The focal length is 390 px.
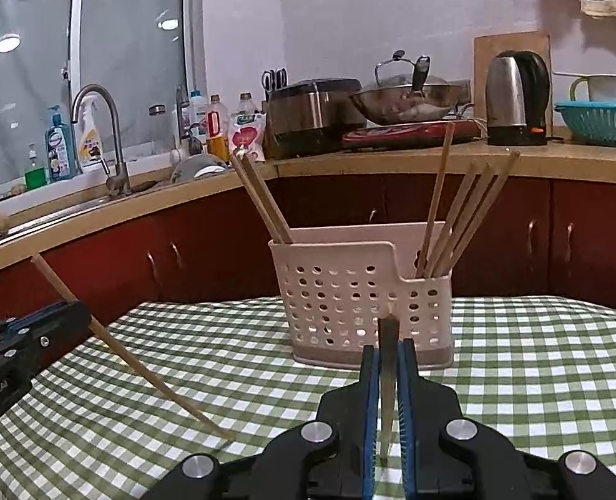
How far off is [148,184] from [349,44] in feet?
3.203

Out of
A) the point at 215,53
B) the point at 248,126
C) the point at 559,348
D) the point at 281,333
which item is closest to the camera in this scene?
the point at 559,348

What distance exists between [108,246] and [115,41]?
116.3cm

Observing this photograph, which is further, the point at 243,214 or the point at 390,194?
the point at 243,214

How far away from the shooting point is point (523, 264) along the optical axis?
638 mm

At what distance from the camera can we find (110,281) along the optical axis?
0.778m

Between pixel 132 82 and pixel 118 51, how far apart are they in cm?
16.7

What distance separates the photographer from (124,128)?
4.804ft

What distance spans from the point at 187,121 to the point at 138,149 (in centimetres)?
26.3

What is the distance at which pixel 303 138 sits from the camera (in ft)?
3.749

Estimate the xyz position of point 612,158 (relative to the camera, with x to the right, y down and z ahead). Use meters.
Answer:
(0.494, -0.161, 0.473)

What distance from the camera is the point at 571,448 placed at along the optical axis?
0.737 ft

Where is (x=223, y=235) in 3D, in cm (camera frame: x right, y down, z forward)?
(-22.3, -3.7, 98.4)

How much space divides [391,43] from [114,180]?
111.7cm

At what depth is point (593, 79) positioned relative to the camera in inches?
27.16

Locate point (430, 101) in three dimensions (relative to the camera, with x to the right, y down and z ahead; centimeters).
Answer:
(30.9, -39.9, 92.2)

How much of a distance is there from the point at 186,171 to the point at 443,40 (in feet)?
3.181

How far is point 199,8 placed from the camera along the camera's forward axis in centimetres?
141.3

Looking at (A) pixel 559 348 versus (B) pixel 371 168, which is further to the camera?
(B) pixel 371 168

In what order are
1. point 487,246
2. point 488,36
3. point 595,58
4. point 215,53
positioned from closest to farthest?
point 487,246 < point 595,58 < point 488,36 < point 215,53

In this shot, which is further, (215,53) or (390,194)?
(215,53)

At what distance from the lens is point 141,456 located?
317 millimetres

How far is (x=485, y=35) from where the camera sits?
103.0 cm
